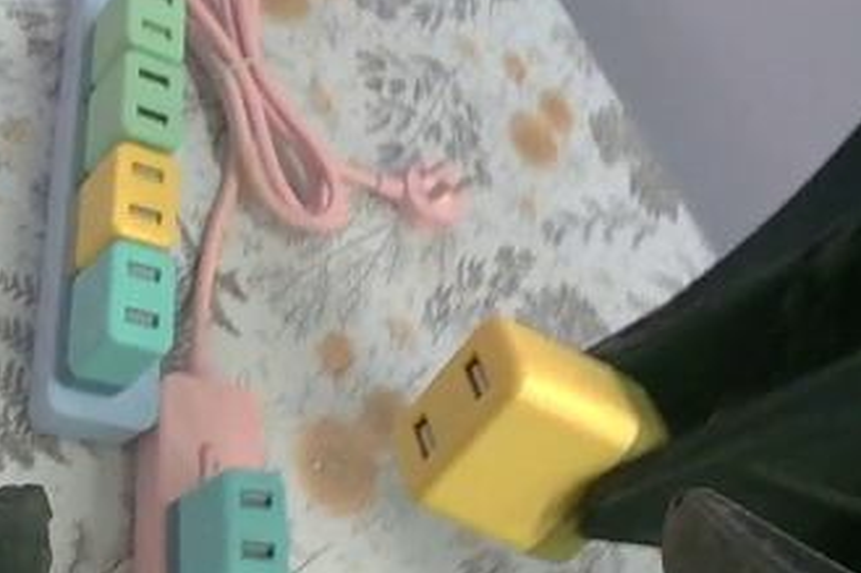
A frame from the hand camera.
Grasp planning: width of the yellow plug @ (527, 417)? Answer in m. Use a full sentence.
Edge to edge, the yellow plug @ (527, 417) spans 0.039 m.
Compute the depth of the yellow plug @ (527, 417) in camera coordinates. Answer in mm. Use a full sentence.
The yellow plug @ (527, 417) lies at roughly 219 mm from the camera.
